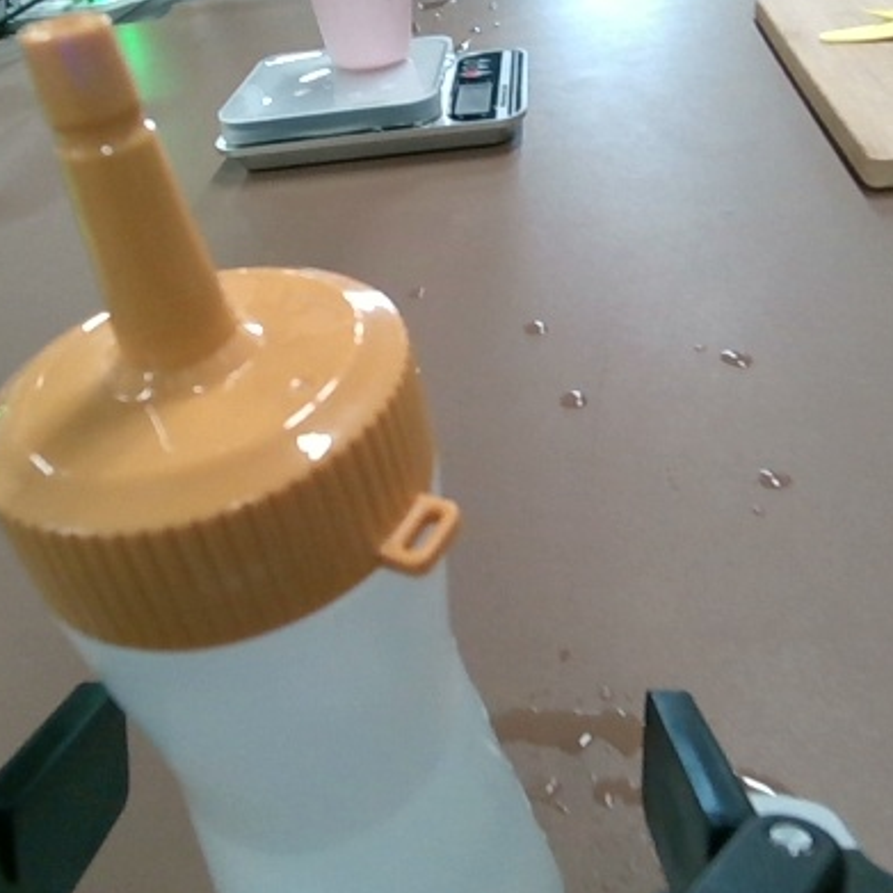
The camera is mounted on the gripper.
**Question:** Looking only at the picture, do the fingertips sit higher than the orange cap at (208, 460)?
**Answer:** No

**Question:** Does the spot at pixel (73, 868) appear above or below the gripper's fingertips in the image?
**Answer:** Below

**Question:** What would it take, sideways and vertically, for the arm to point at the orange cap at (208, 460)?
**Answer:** Left by 1.3 cm, then up by 6.1 cm

